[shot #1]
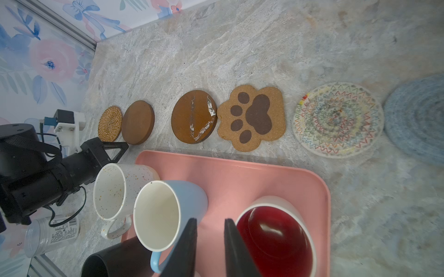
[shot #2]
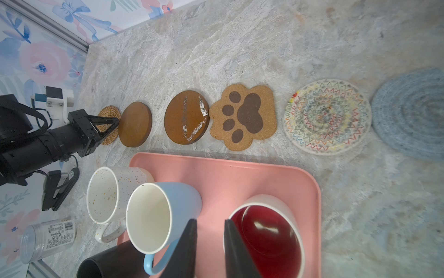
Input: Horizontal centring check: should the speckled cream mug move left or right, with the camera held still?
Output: Right
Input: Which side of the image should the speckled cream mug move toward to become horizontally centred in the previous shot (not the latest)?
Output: Right
